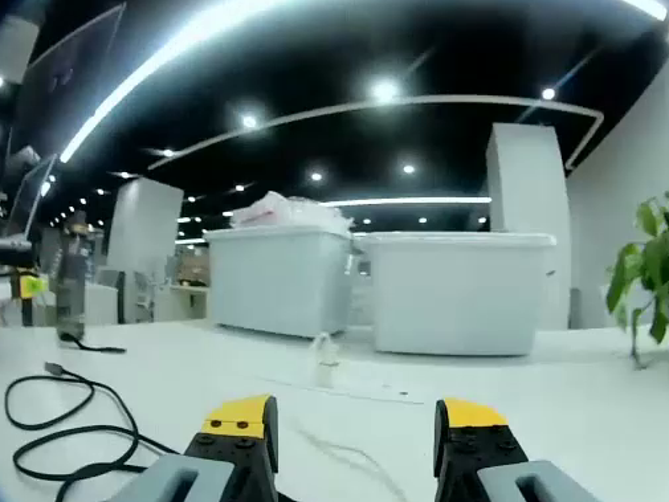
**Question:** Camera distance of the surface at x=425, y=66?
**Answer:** From where the picture was taken, the surface at x=425, y=66 is about 219.4 cm away.

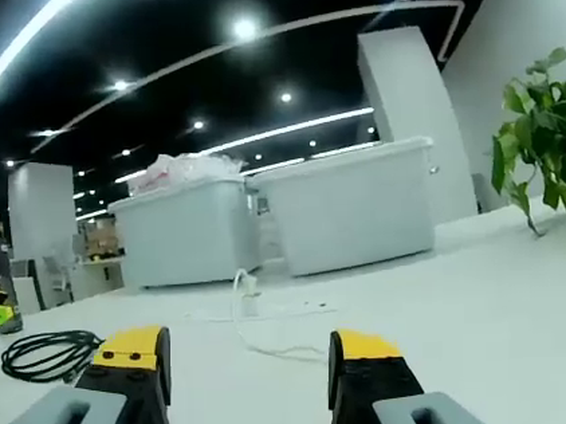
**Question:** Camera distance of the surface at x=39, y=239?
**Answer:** From where the picture was taken, the surface at x=39, y=239 is about 343.2 cm away.

